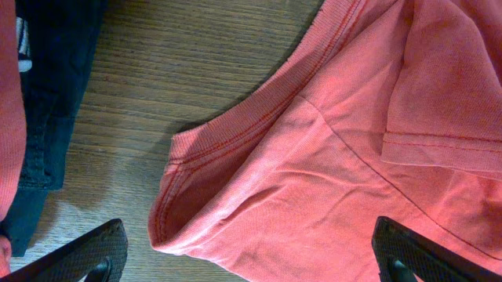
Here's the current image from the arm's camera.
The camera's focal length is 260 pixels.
What lateral correction lines the TCP up with the dark garment near column 63, row 19 (centimetres)? Roughly is fine.
Answer: 8 to the left
Give the distance from the end effector fingertips to the red fabric near column 12, row 122. [centimetres] Roughly is fine. Number only.
Answer: 10
Relative to the gripper, is the T-shirt near column 359, row 141 on the left? (yes/no)
Answer: no
